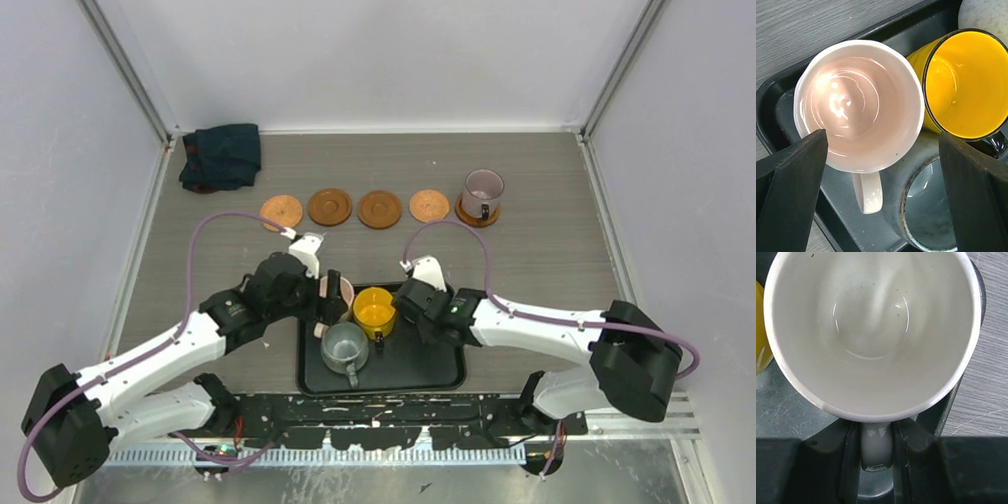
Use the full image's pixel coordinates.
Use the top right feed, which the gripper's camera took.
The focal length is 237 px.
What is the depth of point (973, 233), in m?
0.092
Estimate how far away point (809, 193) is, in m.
0.116
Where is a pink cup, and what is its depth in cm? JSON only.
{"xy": [858, 103], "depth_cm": 21.1}
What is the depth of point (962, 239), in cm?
10.4
